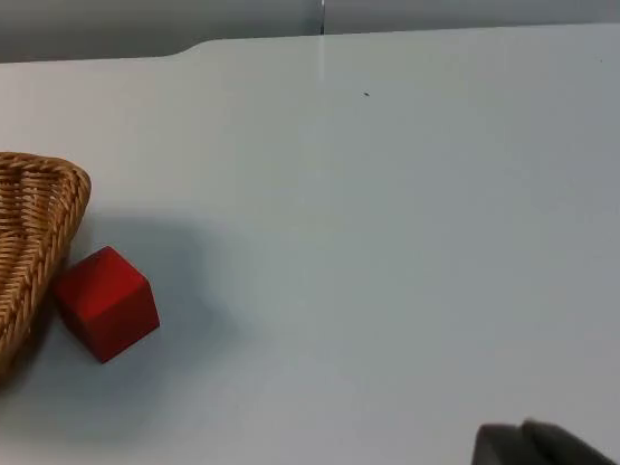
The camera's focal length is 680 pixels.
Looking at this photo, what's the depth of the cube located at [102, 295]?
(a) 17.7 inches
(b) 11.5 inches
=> a
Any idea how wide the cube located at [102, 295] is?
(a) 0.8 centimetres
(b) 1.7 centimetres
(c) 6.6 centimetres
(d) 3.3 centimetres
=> c
